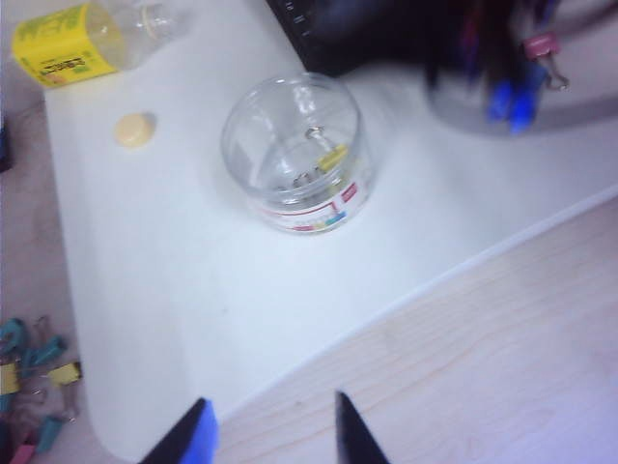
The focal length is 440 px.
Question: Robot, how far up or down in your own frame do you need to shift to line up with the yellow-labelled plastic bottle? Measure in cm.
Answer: up by 3.7 centimeters

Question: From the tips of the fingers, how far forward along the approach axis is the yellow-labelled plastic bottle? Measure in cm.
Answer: 39.4 centimeters

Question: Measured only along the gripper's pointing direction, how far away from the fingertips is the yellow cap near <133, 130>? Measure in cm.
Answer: 34.0 centimeters

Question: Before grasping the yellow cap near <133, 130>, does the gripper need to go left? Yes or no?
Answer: yes

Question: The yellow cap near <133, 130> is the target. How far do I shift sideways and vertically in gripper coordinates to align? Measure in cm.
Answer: left by 16.5 centimeters / down by 3.6 centimeters

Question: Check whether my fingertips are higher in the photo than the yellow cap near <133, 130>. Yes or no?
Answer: no

